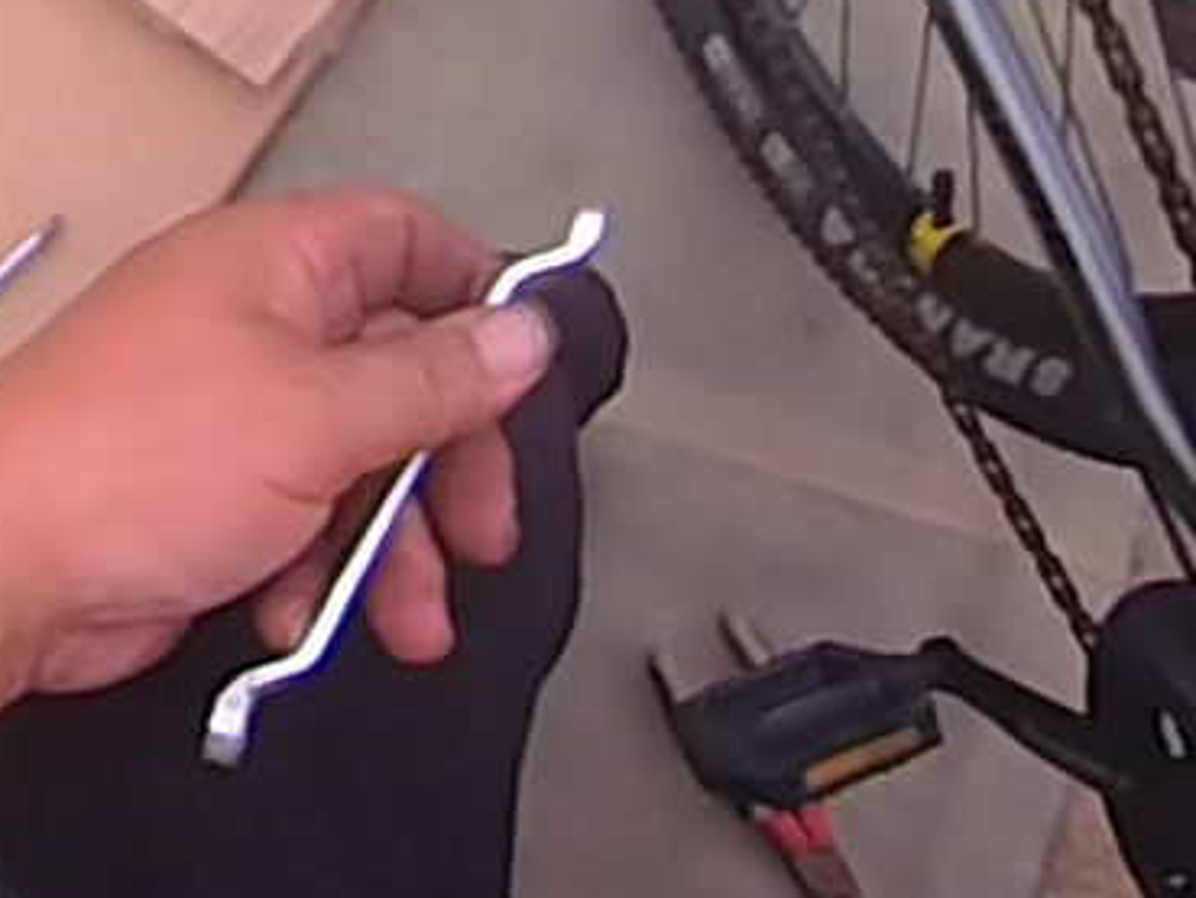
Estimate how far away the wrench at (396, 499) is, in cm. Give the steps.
Opposite edges: (584, 211), (212, 763)
True size parallel to the image plane ≈ 13.6 cm
Size in the image = √((584 - 212)² + (763 - 211)²) = 666 px
Focal length ≈ 2000 px
Depth = focal length × true size / size in the image = 2000 × 13.6 / 666 = 40.8 cm
